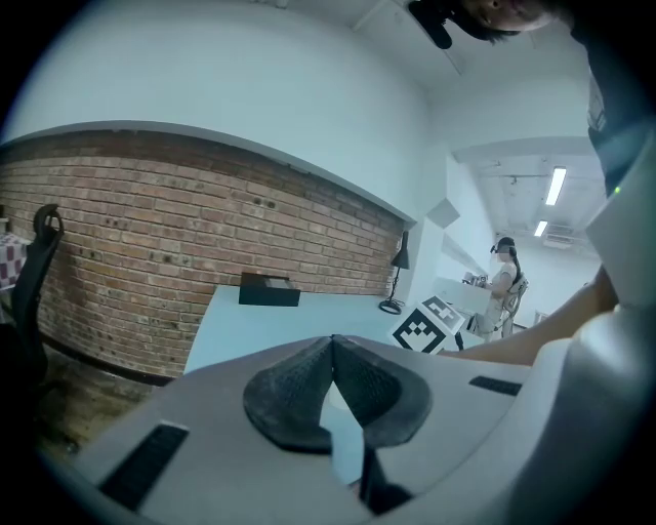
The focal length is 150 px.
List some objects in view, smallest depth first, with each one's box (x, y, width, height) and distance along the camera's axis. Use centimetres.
- black box: [239, 272, 61, 35]; 57.4 cm
- black desk lamp: [378, 232, 31, 83]; 87.6 cm

